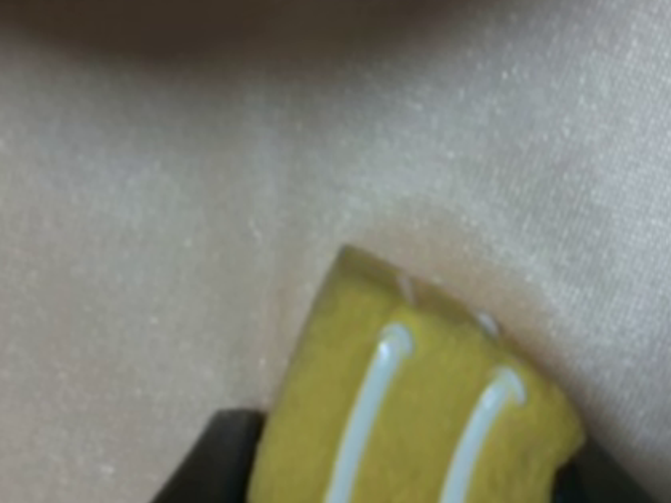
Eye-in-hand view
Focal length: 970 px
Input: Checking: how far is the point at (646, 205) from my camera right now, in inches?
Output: 5 inches.
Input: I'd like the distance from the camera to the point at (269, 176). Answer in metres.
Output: 0.12 metres.
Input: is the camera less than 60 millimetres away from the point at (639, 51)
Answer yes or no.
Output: No.
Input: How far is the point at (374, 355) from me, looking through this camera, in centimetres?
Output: 10 centimetres.
